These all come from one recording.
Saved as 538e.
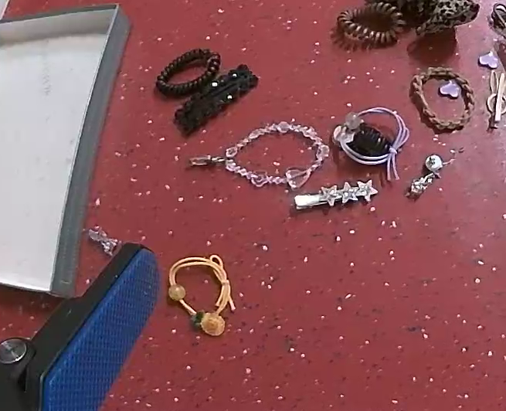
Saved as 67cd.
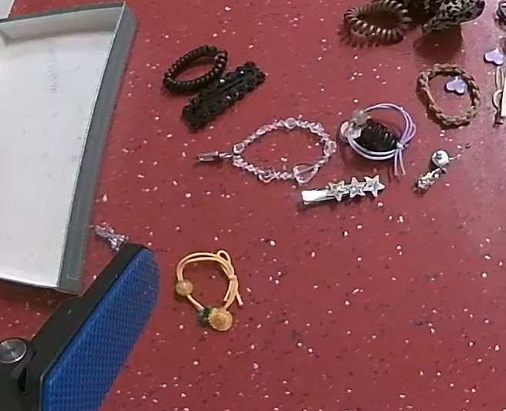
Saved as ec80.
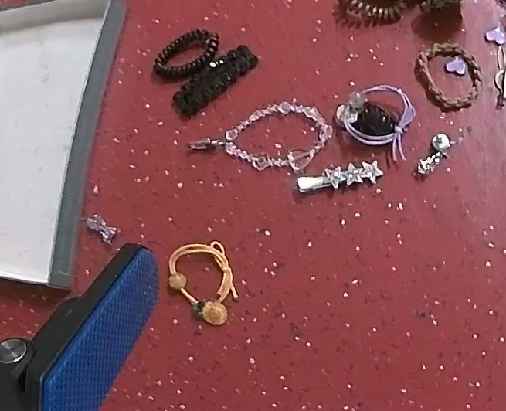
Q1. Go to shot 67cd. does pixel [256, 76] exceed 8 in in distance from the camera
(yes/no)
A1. Yes.

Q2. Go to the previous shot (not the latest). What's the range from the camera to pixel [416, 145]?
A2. 14.3 in.

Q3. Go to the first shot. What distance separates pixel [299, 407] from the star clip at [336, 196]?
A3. 6.5 in.

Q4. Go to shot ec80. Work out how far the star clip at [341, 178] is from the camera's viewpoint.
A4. 13.6 in.

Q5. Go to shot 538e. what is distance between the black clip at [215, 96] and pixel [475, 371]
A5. 12.3 in.

